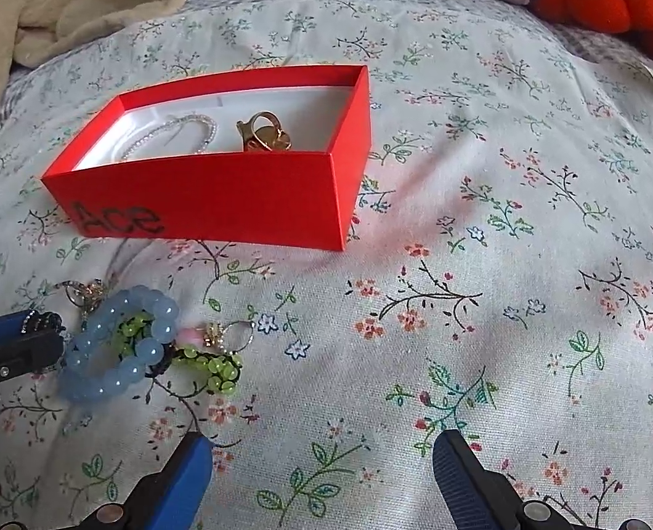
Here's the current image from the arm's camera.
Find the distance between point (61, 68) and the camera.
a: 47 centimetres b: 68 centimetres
a: 47 centimetres
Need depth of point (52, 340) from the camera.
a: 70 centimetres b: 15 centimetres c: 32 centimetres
b: 15 centimetres
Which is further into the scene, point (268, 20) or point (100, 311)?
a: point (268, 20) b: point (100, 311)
a: point (268, 20)
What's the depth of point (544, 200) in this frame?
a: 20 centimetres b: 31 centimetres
a: 20 centimetres
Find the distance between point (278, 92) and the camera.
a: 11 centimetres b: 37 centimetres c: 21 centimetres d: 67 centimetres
c: 21 centimetres
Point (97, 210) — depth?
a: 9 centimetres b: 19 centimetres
b: 19 centimetres
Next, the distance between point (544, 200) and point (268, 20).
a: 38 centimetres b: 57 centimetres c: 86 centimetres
a: 38 centimetres
